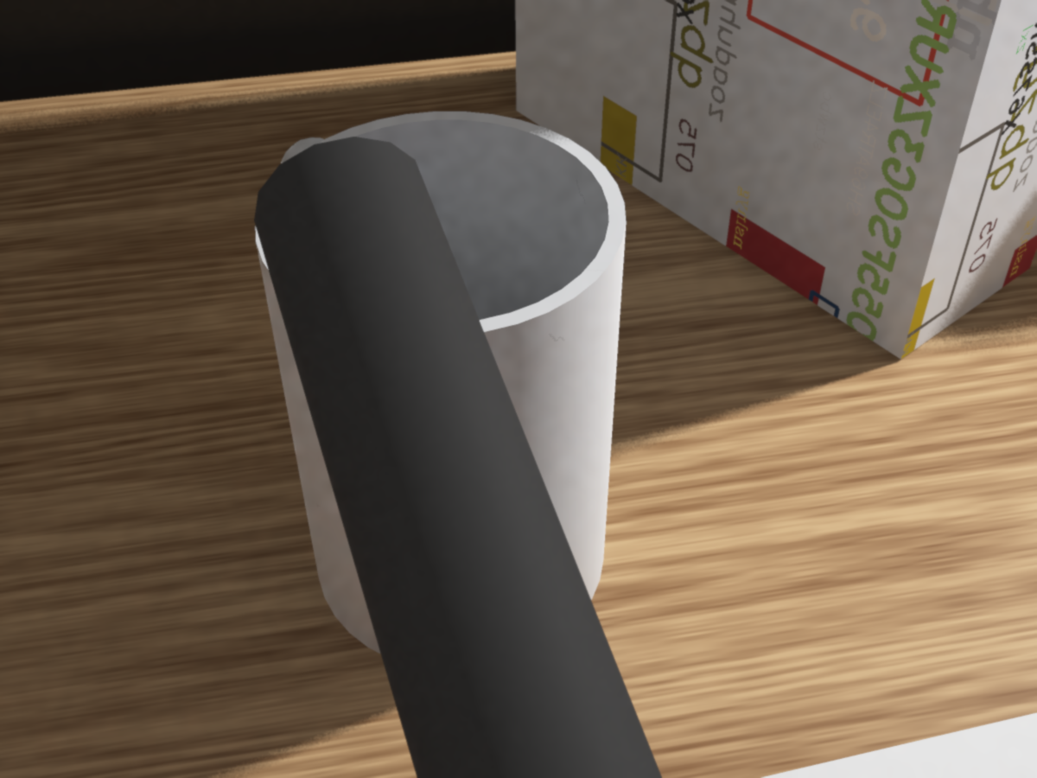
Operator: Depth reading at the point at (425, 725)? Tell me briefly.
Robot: Somewhere near 4.7 inches.
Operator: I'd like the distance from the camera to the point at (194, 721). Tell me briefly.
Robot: Somewhere near 10.5 inches.
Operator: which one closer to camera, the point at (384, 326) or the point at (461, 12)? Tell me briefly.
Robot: Going with the point at (384, 326).
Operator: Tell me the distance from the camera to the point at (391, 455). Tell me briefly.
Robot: I'd estimate 5.1 inches.
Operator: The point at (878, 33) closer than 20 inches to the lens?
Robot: yes
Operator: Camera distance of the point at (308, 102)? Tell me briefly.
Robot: Estimated at 17.1 inches.
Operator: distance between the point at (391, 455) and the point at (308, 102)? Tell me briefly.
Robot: My estimate is 12.8 inches.
